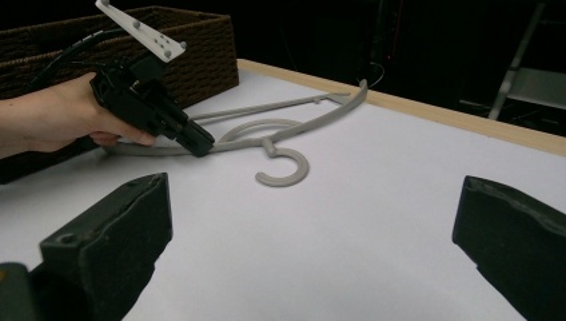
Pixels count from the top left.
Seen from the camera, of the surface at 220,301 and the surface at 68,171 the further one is the surface at 68,171.
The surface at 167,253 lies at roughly 10 inches from the camera.
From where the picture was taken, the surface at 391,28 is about 66 inches away.
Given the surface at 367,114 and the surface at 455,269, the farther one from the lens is the surface at 367,114.
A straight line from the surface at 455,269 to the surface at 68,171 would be 17 inches long.
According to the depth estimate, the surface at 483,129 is 17 inches from the camera.
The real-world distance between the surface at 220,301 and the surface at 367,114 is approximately 13 inches.
